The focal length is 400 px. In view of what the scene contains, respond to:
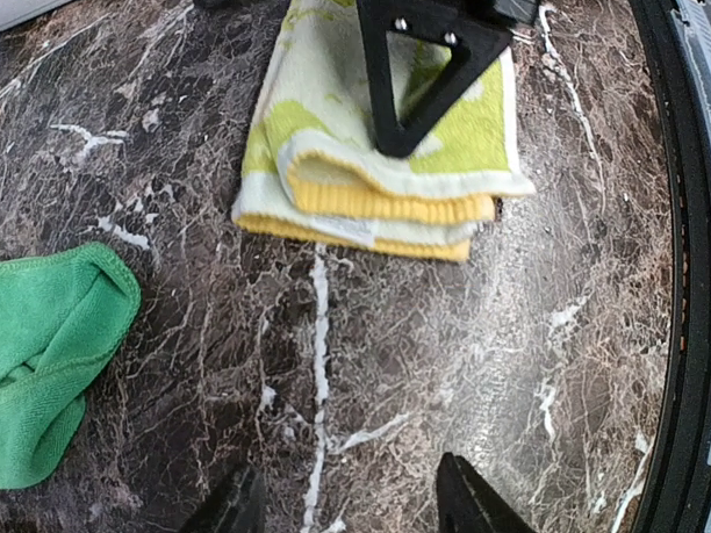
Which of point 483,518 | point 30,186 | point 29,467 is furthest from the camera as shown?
point 30,186

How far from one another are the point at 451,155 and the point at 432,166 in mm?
13

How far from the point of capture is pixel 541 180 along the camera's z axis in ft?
0.662

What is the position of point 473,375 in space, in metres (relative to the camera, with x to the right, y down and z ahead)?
(0.056, 0.051, 0.178)

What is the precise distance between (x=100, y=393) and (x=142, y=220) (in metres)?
0.093

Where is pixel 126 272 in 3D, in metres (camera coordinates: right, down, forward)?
(-0.107, 0.003, 0.166)

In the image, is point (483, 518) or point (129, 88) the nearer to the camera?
point (483, 518)

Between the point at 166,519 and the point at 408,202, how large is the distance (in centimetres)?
19.6

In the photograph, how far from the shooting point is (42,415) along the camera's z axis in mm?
134

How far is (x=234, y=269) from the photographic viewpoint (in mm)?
184

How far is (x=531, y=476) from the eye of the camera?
167 millimetres

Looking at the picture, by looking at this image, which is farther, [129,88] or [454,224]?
[129,88]

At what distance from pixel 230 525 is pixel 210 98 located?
0.214 m

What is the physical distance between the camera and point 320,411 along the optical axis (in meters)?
0.171

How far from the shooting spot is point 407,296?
0.606ft

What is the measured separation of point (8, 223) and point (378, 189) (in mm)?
229

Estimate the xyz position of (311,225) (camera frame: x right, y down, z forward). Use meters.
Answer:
(-0.020, -0.019, 0.183)

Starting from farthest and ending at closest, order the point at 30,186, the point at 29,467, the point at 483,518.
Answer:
the point at 30,186
the point at 29,467
the point at 483,518

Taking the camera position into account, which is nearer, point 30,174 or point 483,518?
point 483,518

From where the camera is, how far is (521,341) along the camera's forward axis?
0.596 feet

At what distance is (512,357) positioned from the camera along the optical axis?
18.0cm

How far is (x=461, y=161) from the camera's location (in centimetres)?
18.6

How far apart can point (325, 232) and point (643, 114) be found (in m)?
0.241
